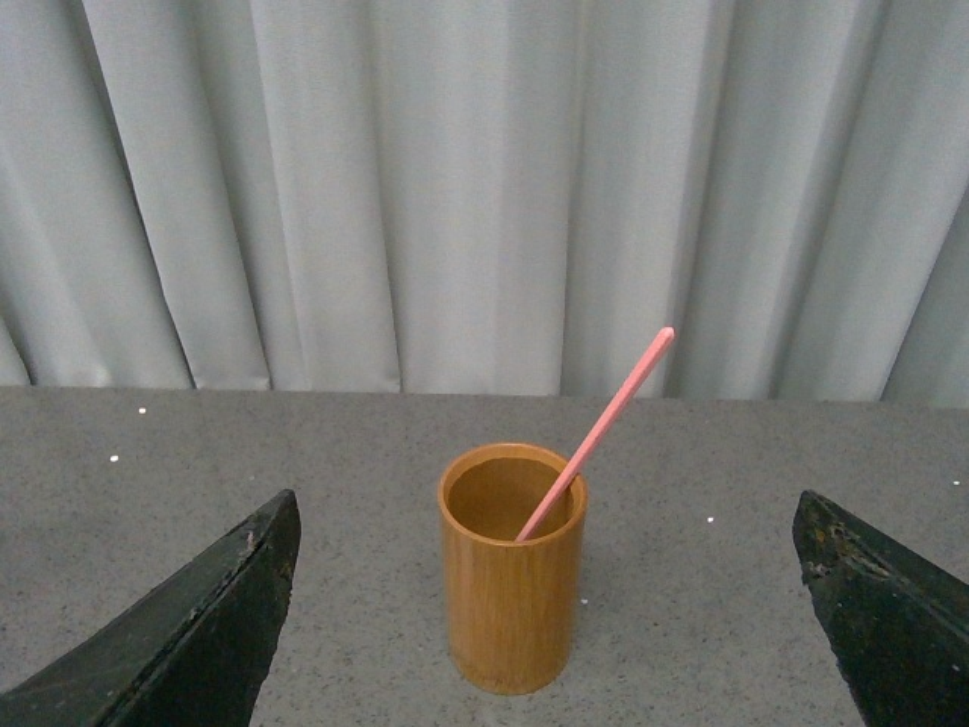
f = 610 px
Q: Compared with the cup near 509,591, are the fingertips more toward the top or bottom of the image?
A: top
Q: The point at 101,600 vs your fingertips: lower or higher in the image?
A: lower
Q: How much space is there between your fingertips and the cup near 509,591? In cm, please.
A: roughly 23.1cm
